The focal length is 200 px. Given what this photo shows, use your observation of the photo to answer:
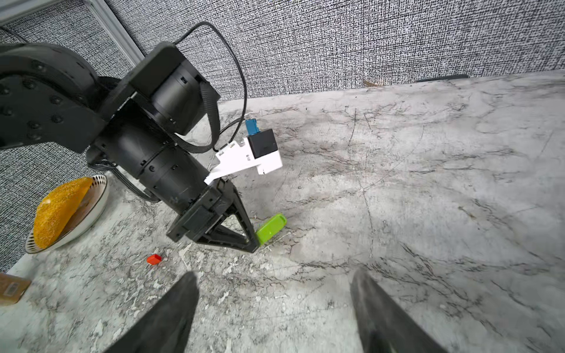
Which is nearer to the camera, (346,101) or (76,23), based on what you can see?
(346,101)

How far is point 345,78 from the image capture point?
20.24 inches

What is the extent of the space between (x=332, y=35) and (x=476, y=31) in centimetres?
26.1

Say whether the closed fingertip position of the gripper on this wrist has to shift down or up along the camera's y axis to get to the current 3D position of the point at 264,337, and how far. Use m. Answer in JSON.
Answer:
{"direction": "down", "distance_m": 0.134}

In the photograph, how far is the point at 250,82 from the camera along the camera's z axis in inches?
25.41

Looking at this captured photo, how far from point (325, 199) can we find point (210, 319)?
23.1 cm

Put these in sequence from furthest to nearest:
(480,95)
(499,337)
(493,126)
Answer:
(480,95) > (493,126) > (499,337)

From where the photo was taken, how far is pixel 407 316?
0.070 metres

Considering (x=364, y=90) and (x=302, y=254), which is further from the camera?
(x=364, y=90)

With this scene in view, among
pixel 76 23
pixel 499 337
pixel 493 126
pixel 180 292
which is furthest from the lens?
pixel 76 23

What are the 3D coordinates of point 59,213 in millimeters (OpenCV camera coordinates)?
(-510, 93, 465)

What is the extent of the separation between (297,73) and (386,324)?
58.0cm

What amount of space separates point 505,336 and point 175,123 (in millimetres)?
351

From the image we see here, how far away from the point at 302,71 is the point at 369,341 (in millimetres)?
573

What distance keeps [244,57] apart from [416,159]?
20.53 inches

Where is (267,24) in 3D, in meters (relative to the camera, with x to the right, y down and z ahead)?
(-0.022, -0.351, 0.507)

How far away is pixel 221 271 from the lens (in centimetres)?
30.6

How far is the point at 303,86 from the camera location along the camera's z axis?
579 millimetres

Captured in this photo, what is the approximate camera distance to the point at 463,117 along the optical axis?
0.337 m

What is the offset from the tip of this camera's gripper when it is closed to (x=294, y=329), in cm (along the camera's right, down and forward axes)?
(2.1, 12.2, 13.6)

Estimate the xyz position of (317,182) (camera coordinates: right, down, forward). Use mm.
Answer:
(74, 19, 354)

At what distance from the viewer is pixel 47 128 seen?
0.145m

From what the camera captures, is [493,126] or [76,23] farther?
[76,23]

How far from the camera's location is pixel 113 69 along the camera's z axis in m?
0.706

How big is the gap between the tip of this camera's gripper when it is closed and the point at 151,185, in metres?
0.164

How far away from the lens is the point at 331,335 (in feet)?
0.711

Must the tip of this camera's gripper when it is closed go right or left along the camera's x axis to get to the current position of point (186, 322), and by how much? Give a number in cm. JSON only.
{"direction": "left", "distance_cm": 4.0}
